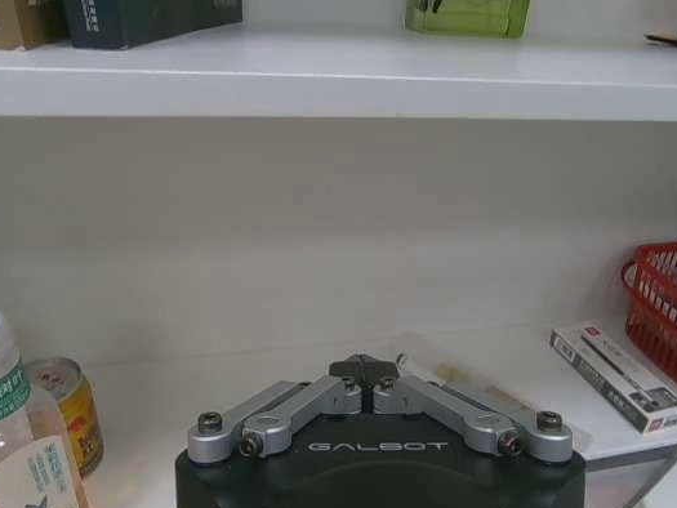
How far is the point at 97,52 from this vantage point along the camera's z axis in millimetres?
225

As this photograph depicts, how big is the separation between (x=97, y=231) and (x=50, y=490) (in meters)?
0.231

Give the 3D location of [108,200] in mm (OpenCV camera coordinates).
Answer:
(-208, -48, 457)

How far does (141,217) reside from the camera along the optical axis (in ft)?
1.549

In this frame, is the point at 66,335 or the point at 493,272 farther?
the point at 493,272

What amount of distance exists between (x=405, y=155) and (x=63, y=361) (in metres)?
0.358

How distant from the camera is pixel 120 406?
494 mm

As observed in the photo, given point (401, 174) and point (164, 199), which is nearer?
point (164, 199)

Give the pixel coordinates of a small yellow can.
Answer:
(66, 413)

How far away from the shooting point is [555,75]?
0.251 meters

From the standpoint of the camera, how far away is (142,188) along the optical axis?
0.460 metres

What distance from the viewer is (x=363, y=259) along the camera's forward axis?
0.550 meters

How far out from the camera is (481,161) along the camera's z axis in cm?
52.3

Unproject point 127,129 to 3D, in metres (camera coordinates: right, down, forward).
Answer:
(-0.181, -0.106, 0.432)

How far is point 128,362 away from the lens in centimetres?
54.7

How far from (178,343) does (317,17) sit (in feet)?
1.174

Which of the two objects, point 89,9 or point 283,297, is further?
point 283,297

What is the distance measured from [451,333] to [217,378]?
287 millimetres
